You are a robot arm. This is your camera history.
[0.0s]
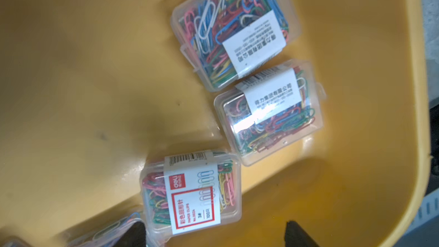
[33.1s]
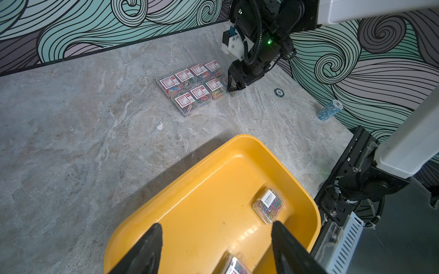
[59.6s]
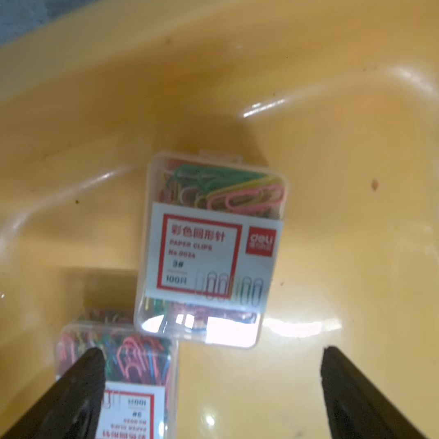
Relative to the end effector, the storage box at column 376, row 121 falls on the right.
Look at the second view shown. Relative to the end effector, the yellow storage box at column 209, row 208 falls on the left.
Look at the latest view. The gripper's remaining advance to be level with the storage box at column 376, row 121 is 2.3in.
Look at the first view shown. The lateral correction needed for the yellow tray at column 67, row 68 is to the left.
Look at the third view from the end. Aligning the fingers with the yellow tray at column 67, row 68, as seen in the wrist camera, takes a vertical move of 2.5in up.
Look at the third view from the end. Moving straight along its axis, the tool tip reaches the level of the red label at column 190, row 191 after 1.2in.
